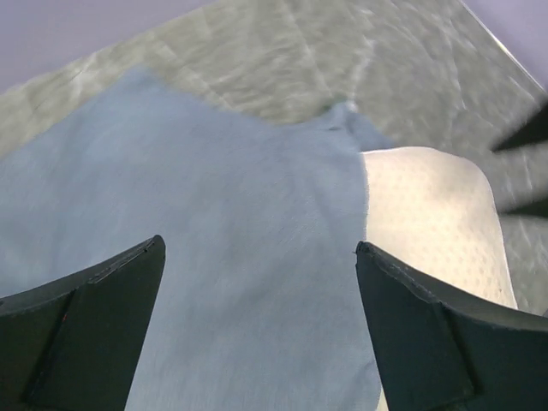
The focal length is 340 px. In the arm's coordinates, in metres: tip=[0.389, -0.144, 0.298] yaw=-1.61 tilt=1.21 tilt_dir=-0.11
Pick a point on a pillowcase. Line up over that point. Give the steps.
Pillowcase: at (215, 257)
Where the gripper would land: (229, 285)
Offset right in the picture ≈ -0.015 m
Offset up in the picture ≈ 0.026 m
Picture right, in the arm's axes = (cos(yaw), sin(yaw)) = (cos(-1.61), sin(-1.61)) = (-0.039, -0.999)
Picture up, in the arm's axes = (-sin(yaw), cos(yaw)) = (0.999, -0.039)
Move = offset right × picture right + offset up × picture up = -0.015 × (-0.039, -0.999) + 0.026 × (0.999, -0.039) = (0.027, 0.014) m
Target = tip + move = (0.389, -0.144) + (0.027, 0.014) = (0.416, -0.130) m
Distance to move = √(0.027² + 0.014²) = 0.030 m
Lined up to begin with (within 0.02 m)? 0.030 ≥ 0.02, so no
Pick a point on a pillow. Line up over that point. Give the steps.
Pillow: at (427, 223)
Where the gripper would land: (229, 285)
Offset right in the picture ≈ 0.239 m
Offset up in the picture ≈ 0.084 m
Picture right, in the arm's axes = (cos(yaw), sin(yaw)) = (cos(-1.61), sin(-1.61)) = (-0.039, -0.999)
Picture up, in the arm's axes = (-sin(yaw), cos(yaw)) = (0.999, -0.039)
Move = offset right × picture right + offset up × picture up = 0.239 × (-0.039, -0.999) + 0.084 × (0.999, -0.039) = (0.075, -0.242) m
Target = tip + move = (0.389, -0.144) + (0.075, -0.242) = (0.464, -0.386) m
Distance to move = √(0.075² + (-0.242)²) = 0.253 m
Lined up to begin with (within 0.02 m)? 0.253 ≥ 0.02, so no
